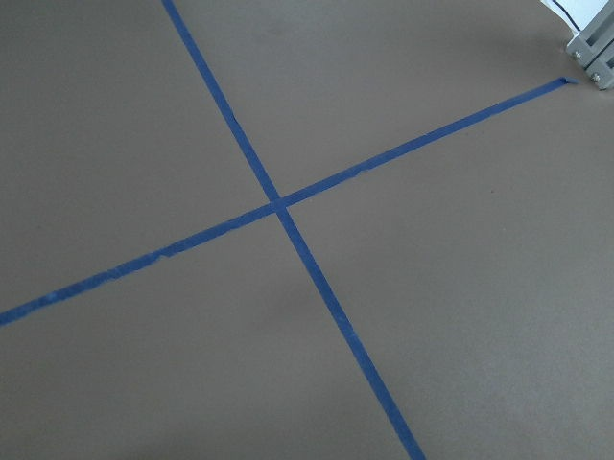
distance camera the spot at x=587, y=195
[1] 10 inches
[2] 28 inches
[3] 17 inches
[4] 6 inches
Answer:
[3]
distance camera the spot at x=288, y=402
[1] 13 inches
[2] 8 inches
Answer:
[1]
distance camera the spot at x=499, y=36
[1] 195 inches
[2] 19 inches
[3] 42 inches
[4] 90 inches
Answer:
[2]
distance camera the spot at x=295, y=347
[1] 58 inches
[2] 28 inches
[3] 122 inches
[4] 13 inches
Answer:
[4]
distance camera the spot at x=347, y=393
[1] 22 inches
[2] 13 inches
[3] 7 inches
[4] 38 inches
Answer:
[2]
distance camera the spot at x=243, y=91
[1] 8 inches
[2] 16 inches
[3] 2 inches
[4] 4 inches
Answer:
[2]
